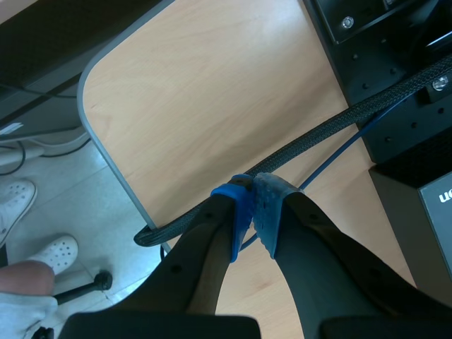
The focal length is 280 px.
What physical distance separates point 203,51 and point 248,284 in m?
0.26

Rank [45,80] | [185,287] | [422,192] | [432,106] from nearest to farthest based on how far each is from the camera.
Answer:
[185,287] < [422,192] < [432,106] < [45,80]

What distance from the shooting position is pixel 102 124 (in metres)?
0.27

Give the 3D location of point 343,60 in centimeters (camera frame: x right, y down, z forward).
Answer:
(11.0, -11.0, 26.4)

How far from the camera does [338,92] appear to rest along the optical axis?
10.92 inches

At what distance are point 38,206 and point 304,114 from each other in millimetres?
1067

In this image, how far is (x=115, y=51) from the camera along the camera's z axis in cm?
25.6

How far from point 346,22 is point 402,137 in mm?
128

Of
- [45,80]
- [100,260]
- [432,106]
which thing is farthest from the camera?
[100,260]

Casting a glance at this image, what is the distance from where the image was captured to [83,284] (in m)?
1.09

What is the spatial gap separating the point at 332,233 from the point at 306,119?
0.22 meters

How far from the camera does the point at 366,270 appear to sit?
0.220 ft

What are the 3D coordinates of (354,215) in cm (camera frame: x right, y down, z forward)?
(14.2, 4.6, 31.1)

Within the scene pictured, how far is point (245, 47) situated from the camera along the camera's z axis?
0.863ft

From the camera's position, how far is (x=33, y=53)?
14.61 inches

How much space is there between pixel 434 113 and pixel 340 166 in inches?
4.19

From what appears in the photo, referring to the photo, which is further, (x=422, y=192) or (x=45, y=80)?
(x=45, y=80)

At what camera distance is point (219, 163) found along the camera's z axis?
28.7 cm

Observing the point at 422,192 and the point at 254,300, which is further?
the point at 254,300

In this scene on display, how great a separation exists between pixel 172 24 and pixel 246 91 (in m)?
0.09

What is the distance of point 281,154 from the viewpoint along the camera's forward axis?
257 millimetres

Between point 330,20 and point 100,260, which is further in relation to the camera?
point 100,260

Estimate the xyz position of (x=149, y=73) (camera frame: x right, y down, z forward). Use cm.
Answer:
(-7.4, -9.7, 26.3)
